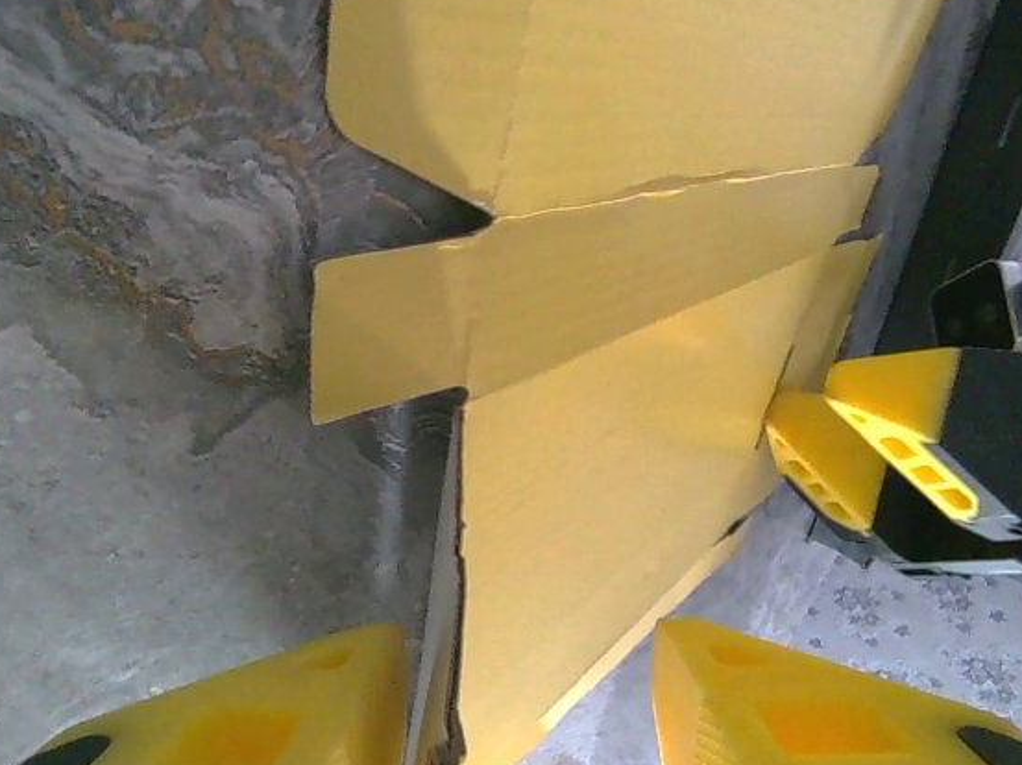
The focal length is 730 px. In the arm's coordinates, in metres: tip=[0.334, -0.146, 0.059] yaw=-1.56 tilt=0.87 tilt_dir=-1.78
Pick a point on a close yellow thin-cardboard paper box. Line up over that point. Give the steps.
Close yellow thin-cardboard paper box: at (657, 113)
Spot straight below the gripper: (313, 499)
Gap right in the picture: about 0.086 m
Gap up in the picture: about 0.044 m
Picture right, in the arm's axes = (cos(yaw), sin(yaw)) = (cos(-1.56), sin(-1.56)) = (0.011, -1.000)
Picture up, in the arm's axes = (-sin(yaw), cos(yaw)) = (1.000, 0.011)
Move = gap right * picture right + gap up * picture up = 0.086 * (0.011, -1.000) + 0.044 * (1.000, 0.011) = (0.045, -0.086) m
Target = tip + move = (0.334, -0.146) + (0.045, -0.086) = (0.379, -0.232) m
Distance to move = sqrt(0.045^2 + (-0.086)^2) = 0.097 m
Already lined up (within 0.02 m)? 0.097 >= 0.02, so no
